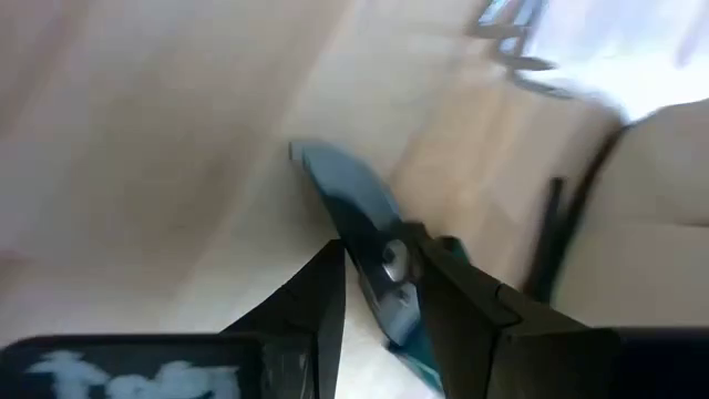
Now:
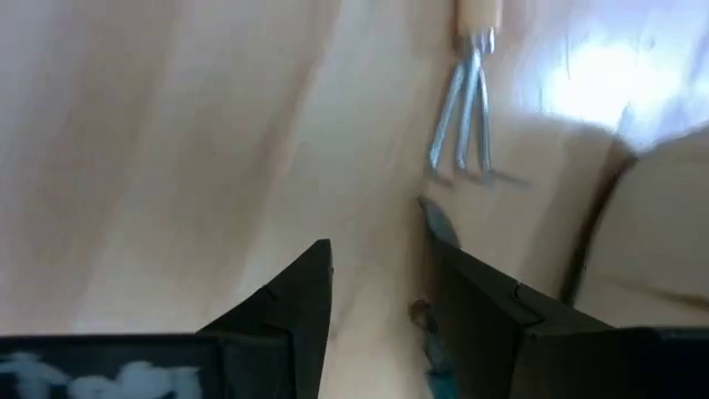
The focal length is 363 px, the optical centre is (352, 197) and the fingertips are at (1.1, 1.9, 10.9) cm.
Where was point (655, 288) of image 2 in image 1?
[669, 216]
